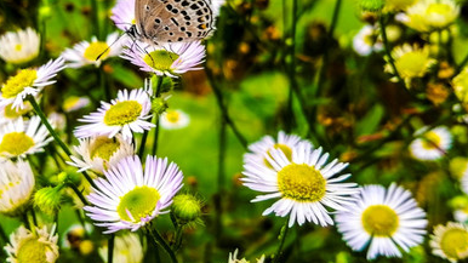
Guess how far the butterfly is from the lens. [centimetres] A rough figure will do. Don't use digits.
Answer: fifteen centimetres
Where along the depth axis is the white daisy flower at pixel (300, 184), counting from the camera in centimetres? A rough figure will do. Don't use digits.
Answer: fourteen centimetres
